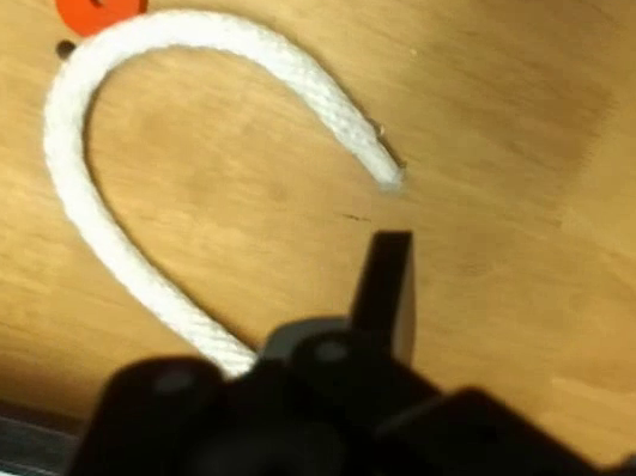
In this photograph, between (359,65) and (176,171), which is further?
(176,171)

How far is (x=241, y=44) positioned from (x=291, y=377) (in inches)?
12.27

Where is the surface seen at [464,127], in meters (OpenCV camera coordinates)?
(0.070, -0.053, 0.419)

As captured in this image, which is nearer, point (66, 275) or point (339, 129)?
point (339, 129)

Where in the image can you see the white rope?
(66, 129)

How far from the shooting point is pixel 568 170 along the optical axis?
42.1 cm

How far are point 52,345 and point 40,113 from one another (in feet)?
0.387

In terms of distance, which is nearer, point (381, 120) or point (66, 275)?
point (381, 120)

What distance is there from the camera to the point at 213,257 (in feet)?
1.491

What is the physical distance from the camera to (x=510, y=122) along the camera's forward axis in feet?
1.365

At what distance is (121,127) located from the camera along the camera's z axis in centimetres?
43.6

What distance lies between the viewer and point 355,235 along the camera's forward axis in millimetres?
443

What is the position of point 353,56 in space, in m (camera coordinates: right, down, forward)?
(0.017, -0.085, 0.414)

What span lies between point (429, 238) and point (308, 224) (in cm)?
6.0

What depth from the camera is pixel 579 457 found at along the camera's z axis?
0.087 meters

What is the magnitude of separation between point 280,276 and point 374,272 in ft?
1.034

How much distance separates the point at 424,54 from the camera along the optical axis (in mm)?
410

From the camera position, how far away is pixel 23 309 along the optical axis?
18.56 inches
